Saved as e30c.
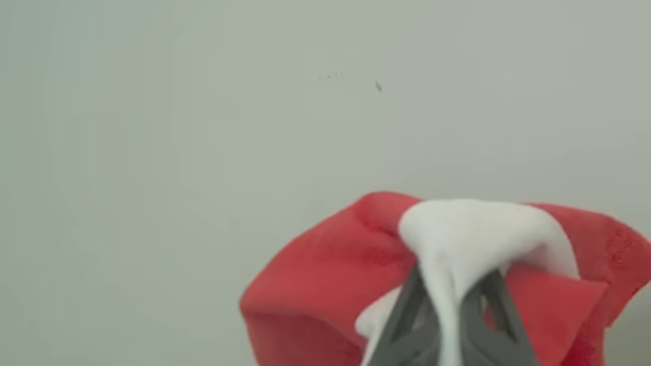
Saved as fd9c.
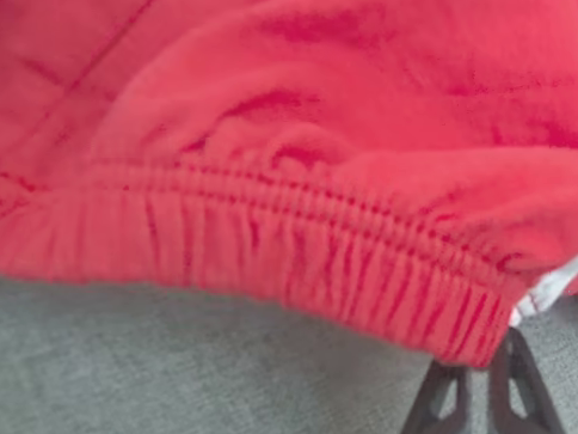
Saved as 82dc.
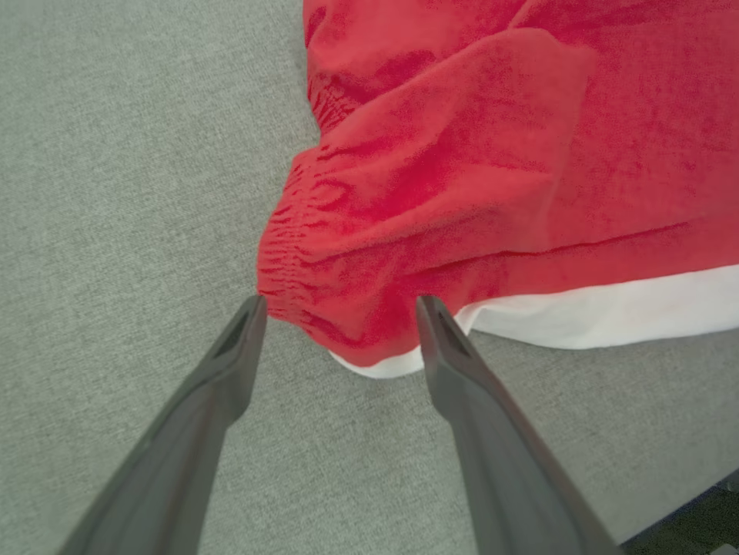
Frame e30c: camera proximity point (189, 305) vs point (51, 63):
point (51, 63)
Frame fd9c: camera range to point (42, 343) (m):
0.115
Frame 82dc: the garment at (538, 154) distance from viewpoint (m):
0.117
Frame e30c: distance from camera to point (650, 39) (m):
0.414
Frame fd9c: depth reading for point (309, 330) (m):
0.127
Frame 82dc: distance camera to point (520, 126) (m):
0.115
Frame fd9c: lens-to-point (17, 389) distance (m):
0.110
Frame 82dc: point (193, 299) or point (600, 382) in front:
point (193, 299)
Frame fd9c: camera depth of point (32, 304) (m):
0.118
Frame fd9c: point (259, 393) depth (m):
0.118
